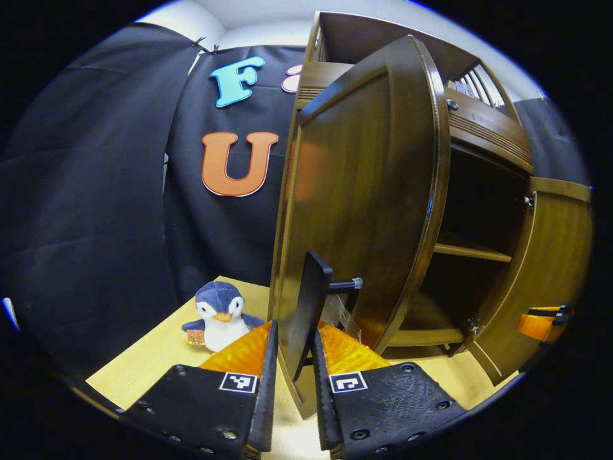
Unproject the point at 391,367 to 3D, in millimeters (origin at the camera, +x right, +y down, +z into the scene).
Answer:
(37, 66, 63)

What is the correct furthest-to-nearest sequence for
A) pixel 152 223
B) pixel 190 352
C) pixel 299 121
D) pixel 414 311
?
pixel 152 223
pixel 414 311
pixel 190 352
pixel 299 121

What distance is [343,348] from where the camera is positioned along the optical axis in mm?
92

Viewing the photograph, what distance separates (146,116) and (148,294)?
2.682 feet

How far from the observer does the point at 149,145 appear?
1.746ft

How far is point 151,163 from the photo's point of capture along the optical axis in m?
0.568

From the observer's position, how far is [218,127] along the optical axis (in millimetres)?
702

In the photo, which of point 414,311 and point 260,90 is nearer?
point 414,311

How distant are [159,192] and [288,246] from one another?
659mm

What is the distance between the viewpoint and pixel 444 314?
0.505 metres

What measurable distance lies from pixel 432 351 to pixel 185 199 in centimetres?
112.1

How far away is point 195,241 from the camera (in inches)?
32.64

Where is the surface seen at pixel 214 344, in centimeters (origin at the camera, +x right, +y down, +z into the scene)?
(-20.5, 29.3, 36.1)

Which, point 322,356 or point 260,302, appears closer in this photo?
point 322,356

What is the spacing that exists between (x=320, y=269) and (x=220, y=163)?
798mm

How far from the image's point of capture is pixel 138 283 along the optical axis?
0.591 metres

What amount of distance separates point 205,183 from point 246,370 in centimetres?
84.2

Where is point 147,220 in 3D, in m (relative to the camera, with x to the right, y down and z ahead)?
(-0.611, -0.047, 0.611)

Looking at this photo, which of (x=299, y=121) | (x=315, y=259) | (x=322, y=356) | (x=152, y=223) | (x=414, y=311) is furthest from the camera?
(x=152, y=223)

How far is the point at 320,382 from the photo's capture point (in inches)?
2.49

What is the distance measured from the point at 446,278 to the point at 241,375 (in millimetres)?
779

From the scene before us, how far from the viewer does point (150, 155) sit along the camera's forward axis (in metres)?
0.551

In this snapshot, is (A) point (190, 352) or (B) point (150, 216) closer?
(A) point (190, 352)
